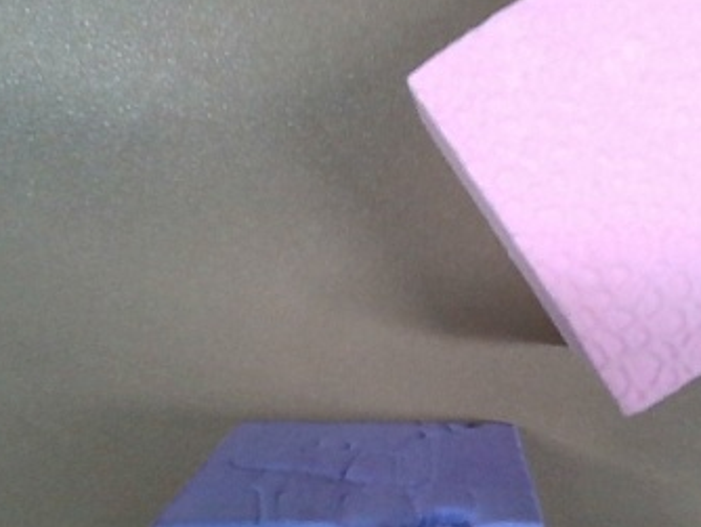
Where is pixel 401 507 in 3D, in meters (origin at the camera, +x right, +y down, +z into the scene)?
(0.008, 0.039, 0.130)

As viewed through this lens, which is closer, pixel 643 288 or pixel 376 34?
pixel 643 288

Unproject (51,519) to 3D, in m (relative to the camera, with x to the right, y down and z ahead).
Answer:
(-0.070, 0.060, 0.193)

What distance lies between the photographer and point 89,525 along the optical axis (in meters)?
0.192

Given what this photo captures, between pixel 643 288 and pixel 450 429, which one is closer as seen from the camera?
pixel 643 288

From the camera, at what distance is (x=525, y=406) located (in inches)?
7.01

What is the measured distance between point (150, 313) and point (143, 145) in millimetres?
37

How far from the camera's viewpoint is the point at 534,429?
0.178 m

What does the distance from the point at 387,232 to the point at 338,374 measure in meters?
0.034

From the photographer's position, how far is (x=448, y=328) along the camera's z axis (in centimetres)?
17.9

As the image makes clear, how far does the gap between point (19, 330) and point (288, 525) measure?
0.095 meters

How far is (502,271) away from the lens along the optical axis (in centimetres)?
17.7

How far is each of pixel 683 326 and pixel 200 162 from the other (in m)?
0.110

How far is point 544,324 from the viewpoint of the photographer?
6.93 inches

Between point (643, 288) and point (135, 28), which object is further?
point (135, 28)

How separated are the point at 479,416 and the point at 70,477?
3.76 inches

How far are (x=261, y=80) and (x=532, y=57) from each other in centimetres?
8.1

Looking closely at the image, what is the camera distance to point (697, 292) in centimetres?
11.2

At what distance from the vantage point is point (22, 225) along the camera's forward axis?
0.188 metres

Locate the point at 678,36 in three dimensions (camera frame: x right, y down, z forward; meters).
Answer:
(0.045, -0.031, 0.110)

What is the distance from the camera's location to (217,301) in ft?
0.604
